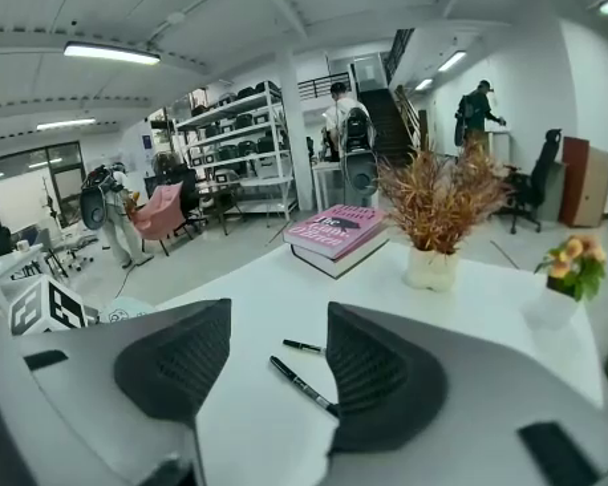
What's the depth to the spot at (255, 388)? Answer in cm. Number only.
24

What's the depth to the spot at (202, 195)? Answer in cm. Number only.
257

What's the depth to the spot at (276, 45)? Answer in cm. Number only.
211

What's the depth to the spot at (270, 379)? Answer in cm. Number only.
25

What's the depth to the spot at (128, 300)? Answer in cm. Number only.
30

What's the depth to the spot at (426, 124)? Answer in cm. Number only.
355

